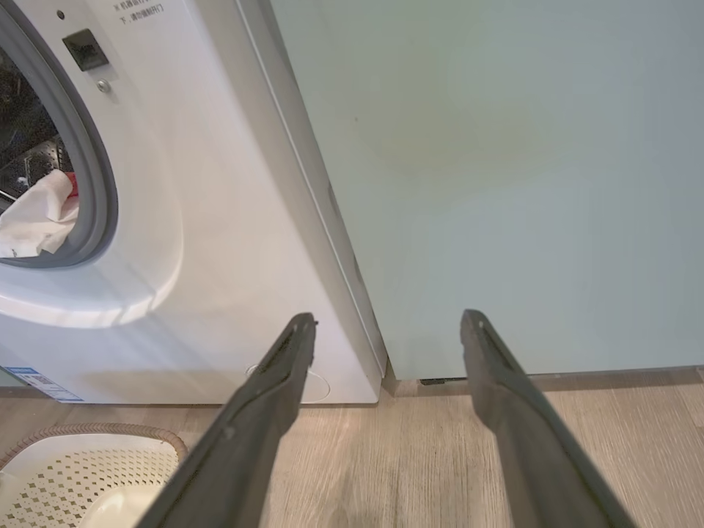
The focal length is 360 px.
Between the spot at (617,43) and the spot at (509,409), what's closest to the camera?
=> the spot at (509,409)
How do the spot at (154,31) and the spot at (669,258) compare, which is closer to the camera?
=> the spot at (154,31)
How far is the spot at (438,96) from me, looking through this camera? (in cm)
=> 21.6 centimetres
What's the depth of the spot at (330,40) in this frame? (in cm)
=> 20.5 centimetres
